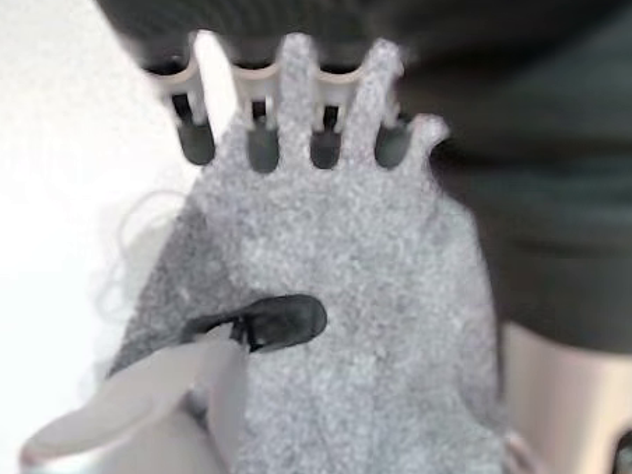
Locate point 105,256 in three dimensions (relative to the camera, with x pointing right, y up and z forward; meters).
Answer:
(-0.274, -0.025, 0.560)

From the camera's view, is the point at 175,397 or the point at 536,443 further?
the point at 175,397

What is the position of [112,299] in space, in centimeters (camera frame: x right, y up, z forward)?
(-26.4, -8.2, 55.6)

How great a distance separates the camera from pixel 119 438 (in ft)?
0.727

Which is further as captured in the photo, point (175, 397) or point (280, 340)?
point (280, 340)

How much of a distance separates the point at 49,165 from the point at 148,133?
13.4 centimetres

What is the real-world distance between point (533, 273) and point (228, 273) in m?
0.540

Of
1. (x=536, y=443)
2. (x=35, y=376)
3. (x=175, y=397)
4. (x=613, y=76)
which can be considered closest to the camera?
(x=613, y=76)

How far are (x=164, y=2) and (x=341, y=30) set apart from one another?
30 mm

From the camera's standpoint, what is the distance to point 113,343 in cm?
55.1

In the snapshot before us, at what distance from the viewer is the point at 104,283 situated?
0.557 metres

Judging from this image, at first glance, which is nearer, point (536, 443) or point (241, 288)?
point (536, 443)

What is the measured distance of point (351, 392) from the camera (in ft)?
1.928

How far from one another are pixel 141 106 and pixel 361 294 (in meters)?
0.388

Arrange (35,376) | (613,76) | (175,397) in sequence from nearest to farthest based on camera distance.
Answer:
1. (613,76)
2. (175,397)
3. (35,376)

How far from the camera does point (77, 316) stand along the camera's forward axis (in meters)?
0.549

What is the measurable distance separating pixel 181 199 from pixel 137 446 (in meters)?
0.405

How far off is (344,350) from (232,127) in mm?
338

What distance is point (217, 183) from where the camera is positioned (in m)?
0.585

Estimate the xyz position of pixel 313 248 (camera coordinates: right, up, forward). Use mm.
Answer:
(-3, -15, 599)

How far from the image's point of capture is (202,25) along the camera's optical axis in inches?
3.28

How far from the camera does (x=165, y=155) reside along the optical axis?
582mm

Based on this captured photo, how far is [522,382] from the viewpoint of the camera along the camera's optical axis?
0.240 feet
